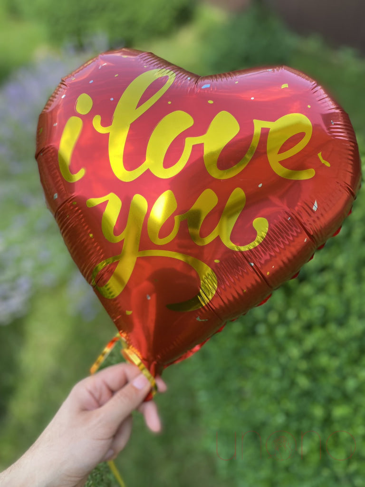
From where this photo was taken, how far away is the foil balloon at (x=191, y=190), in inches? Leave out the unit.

24.9

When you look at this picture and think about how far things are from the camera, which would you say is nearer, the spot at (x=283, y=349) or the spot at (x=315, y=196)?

spot at (x=315, y=196)

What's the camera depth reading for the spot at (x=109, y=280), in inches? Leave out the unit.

26.1

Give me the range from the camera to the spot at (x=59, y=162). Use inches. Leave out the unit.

26.5

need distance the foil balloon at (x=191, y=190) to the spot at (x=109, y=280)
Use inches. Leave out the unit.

5.8

